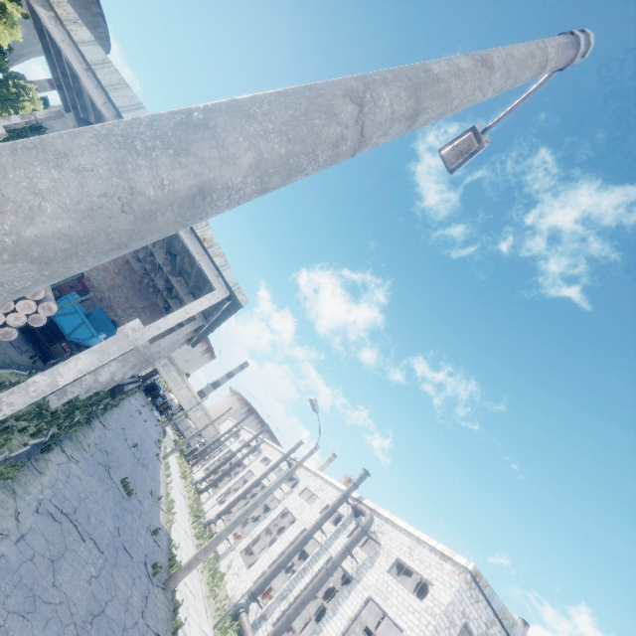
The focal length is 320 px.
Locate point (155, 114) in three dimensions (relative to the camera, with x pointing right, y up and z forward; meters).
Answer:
(-0.53, 0.66, 1.04)

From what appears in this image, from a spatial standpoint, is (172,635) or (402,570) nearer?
(172,635)

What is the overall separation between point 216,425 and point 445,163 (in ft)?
227

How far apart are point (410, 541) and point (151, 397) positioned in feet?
212

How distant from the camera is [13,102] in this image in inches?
1244

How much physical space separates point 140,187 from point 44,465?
1419 centimetres

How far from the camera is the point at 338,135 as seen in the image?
139 centimetres

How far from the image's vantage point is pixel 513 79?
7.32 feet

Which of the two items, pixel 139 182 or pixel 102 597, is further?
pixel 102 597

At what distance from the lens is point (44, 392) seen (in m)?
9.26

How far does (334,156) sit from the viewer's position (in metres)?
1.46

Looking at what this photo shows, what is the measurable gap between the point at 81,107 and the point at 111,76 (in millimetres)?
5274

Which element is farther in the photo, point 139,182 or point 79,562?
point 79,562

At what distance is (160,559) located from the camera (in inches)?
604

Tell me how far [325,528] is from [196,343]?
1784 cm

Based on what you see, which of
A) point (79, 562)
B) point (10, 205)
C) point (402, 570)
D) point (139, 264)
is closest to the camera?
point (10, 205)

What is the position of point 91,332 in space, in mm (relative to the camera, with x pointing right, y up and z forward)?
(-12852, -819, 18078)

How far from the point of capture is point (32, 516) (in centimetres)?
840

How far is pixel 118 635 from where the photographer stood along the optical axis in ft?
28.9

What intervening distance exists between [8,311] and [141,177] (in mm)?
8187

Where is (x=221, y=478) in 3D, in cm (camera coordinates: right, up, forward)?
(-1284, -2128, 4216)

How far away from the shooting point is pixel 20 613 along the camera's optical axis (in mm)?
6387

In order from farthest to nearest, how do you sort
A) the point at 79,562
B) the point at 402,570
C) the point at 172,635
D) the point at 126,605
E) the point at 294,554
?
the point at 402,570
the point at 294,554
the point at 172,635
the point at 126,605
the point at 79,562
